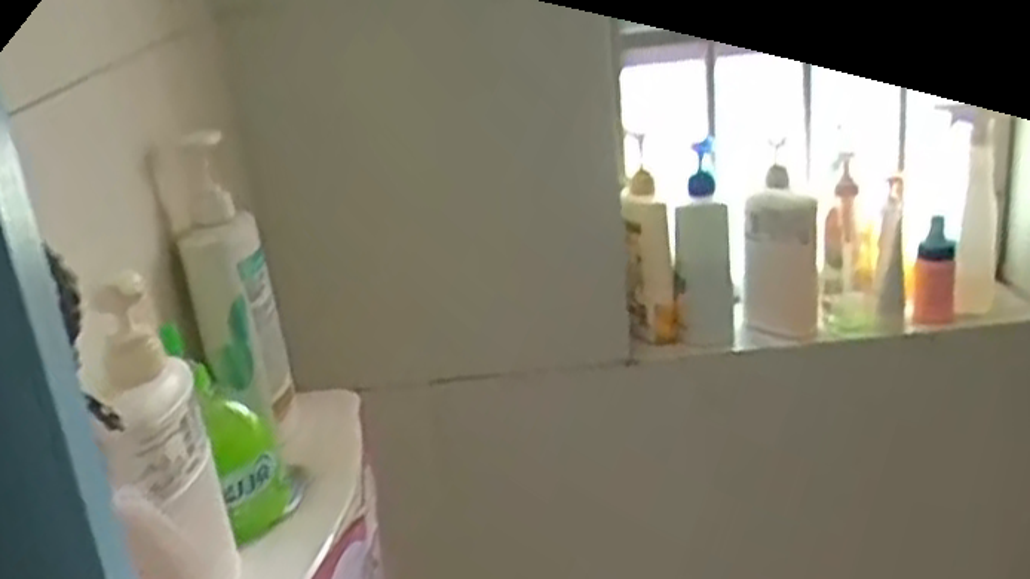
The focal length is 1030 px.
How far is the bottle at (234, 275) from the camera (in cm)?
84.5
